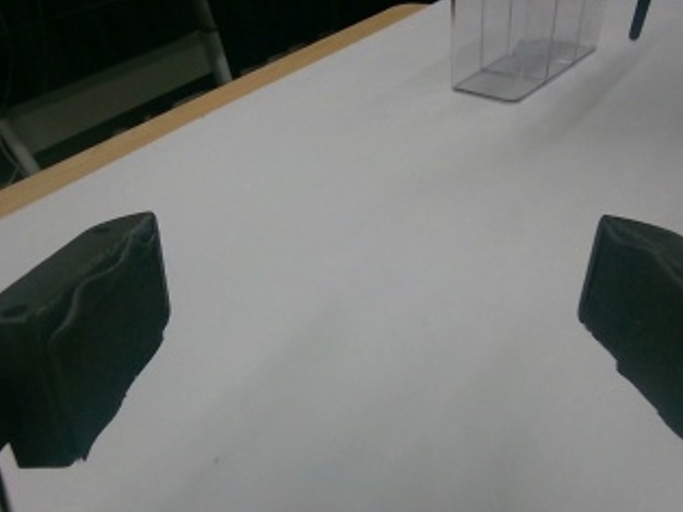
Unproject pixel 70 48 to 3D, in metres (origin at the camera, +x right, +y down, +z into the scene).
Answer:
(-0.908, -0.694, 1.566)

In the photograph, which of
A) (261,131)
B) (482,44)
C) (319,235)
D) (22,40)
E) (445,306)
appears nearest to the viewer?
(445,306)

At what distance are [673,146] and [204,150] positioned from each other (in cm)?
31.5

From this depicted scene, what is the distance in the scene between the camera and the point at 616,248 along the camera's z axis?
0.08 meters

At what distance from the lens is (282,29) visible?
222.8 centimetres

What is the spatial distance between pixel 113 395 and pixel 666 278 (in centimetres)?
9.1

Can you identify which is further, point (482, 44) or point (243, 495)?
point (482, 44)

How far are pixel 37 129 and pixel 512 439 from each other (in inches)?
68.37

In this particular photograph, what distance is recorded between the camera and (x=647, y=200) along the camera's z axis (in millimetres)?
244

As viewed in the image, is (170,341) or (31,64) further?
(31,64)

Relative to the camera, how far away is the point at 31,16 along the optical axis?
1455mm

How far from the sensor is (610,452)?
6.01 inches

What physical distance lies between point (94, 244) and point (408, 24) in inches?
20.98

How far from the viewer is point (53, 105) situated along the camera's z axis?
1.49 metres

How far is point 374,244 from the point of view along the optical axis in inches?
9.84

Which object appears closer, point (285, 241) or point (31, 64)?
point (285, 241)

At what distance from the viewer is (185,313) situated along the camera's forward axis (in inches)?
9.08

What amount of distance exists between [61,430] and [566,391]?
163 millimetres

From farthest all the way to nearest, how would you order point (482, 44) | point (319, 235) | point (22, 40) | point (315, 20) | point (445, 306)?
point (315, 20) → point (22, 40) → point (482, 44) → point (319, 235) → point (445, 306)

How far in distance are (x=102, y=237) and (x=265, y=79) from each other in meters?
0.48

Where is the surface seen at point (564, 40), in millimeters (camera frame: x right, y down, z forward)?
(170, -165, 356)

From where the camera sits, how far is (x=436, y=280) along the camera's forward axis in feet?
0.73

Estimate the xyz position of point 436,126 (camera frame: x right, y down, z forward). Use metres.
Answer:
(0.068, -0.093, 0.338)
